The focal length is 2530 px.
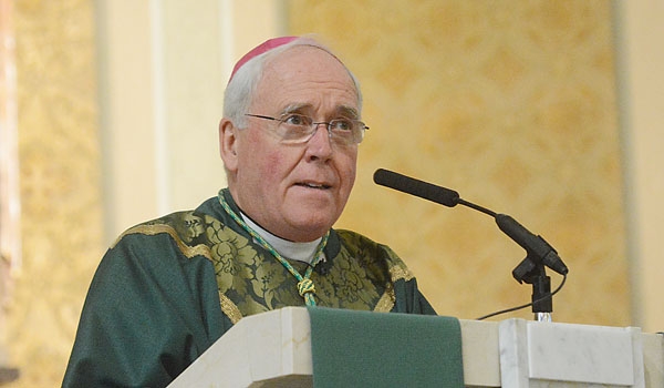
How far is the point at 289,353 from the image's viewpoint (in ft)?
14.7

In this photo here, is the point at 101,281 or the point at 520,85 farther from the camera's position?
the point at 520,85

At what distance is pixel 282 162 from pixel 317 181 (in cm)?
12

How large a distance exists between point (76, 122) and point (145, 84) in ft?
1.27

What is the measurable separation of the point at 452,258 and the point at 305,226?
556cm

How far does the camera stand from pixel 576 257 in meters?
12.9

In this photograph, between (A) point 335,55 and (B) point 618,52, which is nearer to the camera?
(A) point 335,55

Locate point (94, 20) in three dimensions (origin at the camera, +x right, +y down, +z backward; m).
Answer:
(-1.16, -0.85, -12.34)

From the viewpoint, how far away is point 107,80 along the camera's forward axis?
40.2 ft

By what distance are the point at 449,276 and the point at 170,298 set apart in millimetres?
6139

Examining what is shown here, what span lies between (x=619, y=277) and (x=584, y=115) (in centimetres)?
88

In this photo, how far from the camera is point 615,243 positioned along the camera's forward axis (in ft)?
42.4

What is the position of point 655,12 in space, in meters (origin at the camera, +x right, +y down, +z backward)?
(1.70, -0.95, -13.24)

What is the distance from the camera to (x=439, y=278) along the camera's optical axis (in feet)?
41.9

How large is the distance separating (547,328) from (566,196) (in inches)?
314

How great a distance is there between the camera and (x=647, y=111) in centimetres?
1309

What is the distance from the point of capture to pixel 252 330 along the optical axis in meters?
4.65

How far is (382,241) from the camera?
1269 centimetres

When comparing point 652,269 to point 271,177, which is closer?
point 271,177

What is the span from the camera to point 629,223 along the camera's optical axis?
13016 millimetres

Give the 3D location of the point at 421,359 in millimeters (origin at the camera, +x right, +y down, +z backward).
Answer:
(172, 320, -4891)
